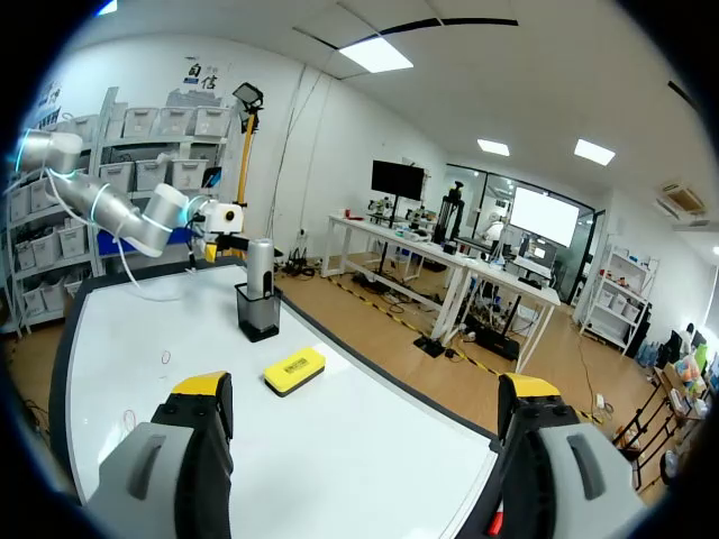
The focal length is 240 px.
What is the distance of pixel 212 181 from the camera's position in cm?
150.9

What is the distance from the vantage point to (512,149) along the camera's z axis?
11.212 ft

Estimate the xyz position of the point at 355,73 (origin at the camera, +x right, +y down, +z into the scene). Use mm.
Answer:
(-125, -2553, 2195)

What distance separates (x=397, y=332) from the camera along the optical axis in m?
1.992

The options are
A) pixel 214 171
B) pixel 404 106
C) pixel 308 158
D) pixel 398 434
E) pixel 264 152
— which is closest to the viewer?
pixel 398 434

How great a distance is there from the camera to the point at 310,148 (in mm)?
2598

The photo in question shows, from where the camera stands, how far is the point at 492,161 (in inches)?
182.26

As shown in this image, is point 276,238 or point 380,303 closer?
point 380,303

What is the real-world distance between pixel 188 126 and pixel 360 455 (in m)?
2.094

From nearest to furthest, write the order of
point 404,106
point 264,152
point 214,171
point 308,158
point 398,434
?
1. point 398,434
2. point 214,171
3. point 264,152
4. point 308,158
5. point 404,106

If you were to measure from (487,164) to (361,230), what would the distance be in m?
4.471

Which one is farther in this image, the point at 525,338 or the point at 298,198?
the point at 298,198

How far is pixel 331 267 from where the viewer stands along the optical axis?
314.3cm

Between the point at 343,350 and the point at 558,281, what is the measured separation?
5.844 m

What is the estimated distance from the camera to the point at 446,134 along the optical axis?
3943mm

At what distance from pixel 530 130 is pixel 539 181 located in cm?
232.4

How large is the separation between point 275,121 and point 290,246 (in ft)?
5.177

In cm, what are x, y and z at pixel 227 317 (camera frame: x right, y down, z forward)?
(-31.5, 9.7, 47.0)

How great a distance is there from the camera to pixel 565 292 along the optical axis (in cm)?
406.6

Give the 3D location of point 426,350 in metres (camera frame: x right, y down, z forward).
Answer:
(0.493, 0.616, 1.809)

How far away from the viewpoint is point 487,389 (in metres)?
1.433

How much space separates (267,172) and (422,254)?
1.889 meters

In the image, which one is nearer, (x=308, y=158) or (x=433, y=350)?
(x=433, y=350)
